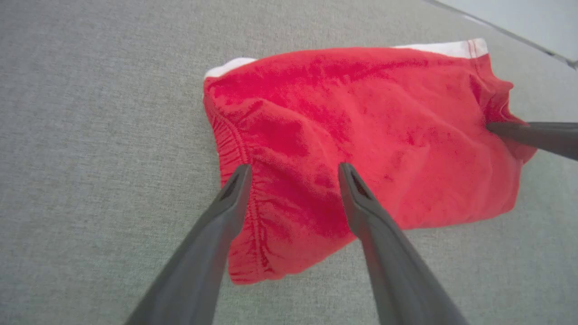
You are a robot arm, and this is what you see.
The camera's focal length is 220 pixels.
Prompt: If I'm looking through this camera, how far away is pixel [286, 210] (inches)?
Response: 4.8 inches

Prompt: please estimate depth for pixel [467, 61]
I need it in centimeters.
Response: 23.7 centimeters

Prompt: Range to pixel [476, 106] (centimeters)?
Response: 22.5 centimeters

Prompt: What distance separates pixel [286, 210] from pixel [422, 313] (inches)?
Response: 3.1 inches

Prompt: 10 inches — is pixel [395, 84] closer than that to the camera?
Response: Yes

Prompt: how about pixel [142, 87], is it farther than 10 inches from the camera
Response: No

